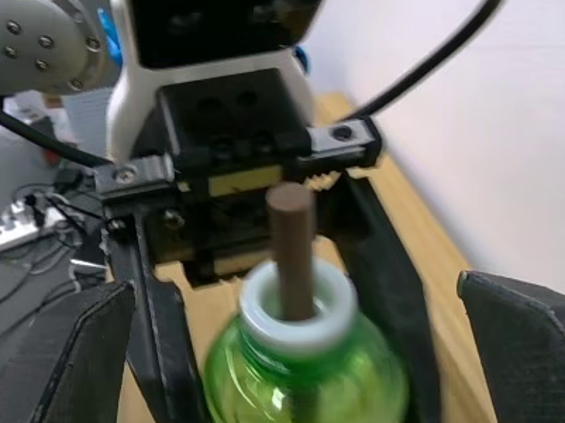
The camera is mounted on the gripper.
Tell me the distance from the viewpoint to the point at (126, 217). (Unit: centimeters) Roughly is fine. 14 centimeters
how much deeper in the frame is the point at (169, 317) than the point at (502, 415)
(Unit: centimeters) Roughly is fine. 4 centimeters
How far does the point at (240, 127) lie from the point of view of this shot? (Unit: centimeters) Roughly is fine. 14 centimeters
What is the distance between the camera and the point at (272, 3)? (Unit: centimeters) Roughly is fine. 12 centimeters
Quick one: depth of the point at (303, 420)? (Unit: centimeters) Roughly is fine. 11 centimeters
Find the distance between the point at (261, 323) and the camera. (Unit: centimeters) Roughly is fine. 10 centimeters
